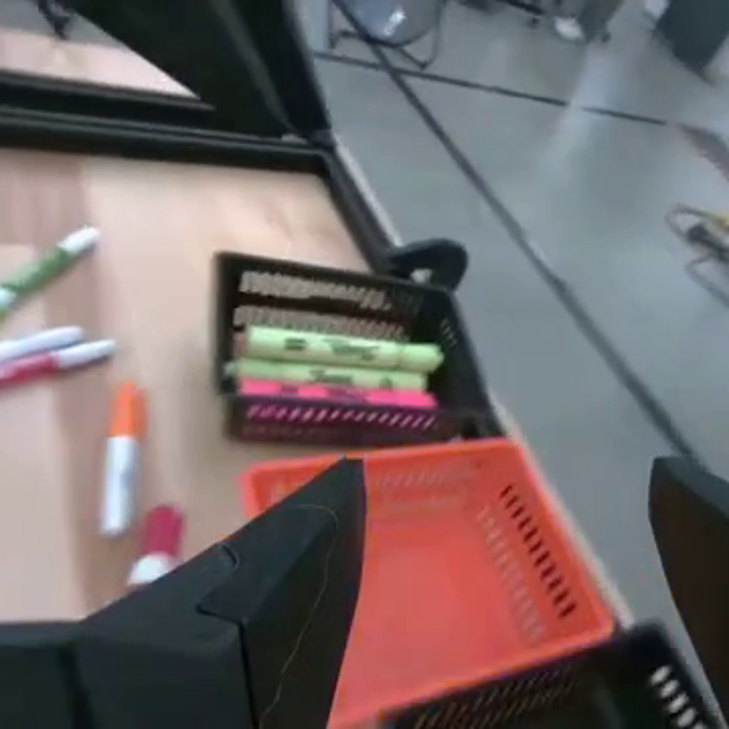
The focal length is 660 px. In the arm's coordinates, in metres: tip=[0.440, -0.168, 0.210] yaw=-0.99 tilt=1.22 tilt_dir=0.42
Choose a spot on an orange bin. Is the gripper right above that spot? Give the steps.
Orange bin: pixel (480, 604)
Spot straight below the gripper: below the image
Offset right in the image: about 0.103 m
Offset up in the image: about 0.100 m
Image right, in the arm's axes = (cos(yaw), sin(yaw)) = (cos(-0.99), sin(-0.99)) = (0.549, -0.836)
Image up, in the arm's axes = (-sin(yaw), cos(yaw)) = (0.836, 0.549)
Move = offset right * image right + offset up * image up = 0.103 * (0.549, -0.836) + 0.100 * (0.836, 0.549) = (0.140, -0.031) m
New position = tip + move = (0.440, -0.168) + (0.140, -0.031) = (0.580, -0.199) m
Length of the move = sqrt(0.140^2 + (-0.031)^2) = 0.143 m
Lined up (within 0.02 m)? 0.143 >= 0.02, so no
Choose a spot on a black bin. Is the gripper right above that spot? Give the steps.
Black bin: pixel (288, 294)
Spot straight below the gripper: below the image
Offset right in the image: about -0.036 m
Offset up in the image: about 0.262 m
Image right, in the arm's axes = (cos(yaw), sin(yaw)) = (cos(-0.99), sin(-0.99)) = (0.549, -0.836)
Image up, in the arm's axes = (-sin(yaw), cos(yaw)) = (0.836, 0.549)
Move = offset right * image right + offset up * image up = -0.036 * (0.549, -0.836) + 0.262 * (0.836, 0.549) = (0.199, 0.174) m
New position = tip + move = (0.440, -0.168) + (0.199, 0.174) = (0.639, 0.006) m
Length of the move = sqrt(0.199^2 + 0.174^2) = 0.264 m
Lined up (within 0.02 m)? 0.264 >= 0.02, so no
